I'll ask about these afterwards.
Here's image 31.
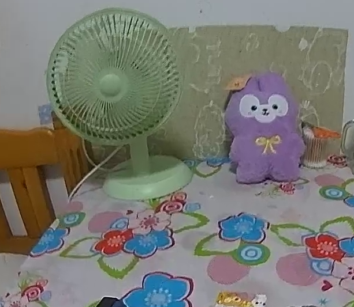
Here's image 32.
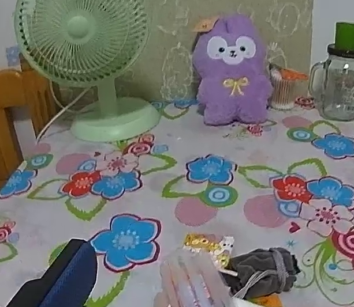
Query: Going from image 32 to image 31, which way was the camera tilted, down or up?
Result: up
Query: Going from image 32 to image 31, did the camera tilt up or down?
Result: up
